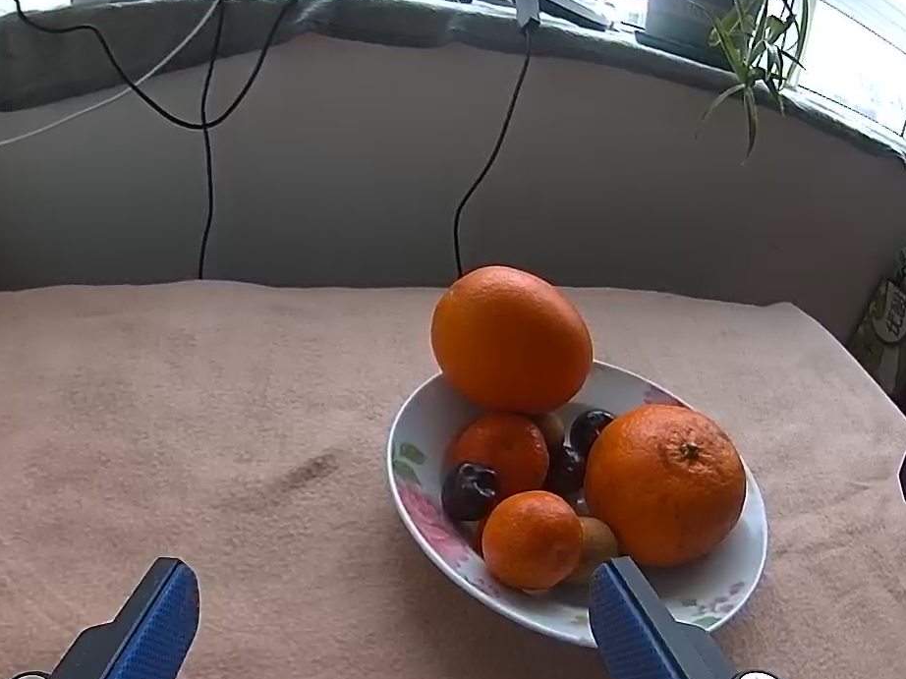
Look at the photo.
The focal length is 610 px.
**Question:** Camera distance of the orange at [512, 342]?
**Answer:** Roughly 0.252 m.

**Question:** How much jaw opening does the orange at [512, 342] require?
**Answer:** It's about 0.074 m across.

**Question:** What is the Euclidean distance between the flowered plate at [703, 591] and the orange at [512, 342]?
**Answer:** Estimated: 0.133 m.

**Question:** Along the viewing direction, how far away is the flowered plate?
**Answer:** Roughly 0.217 m from the viewpoint.

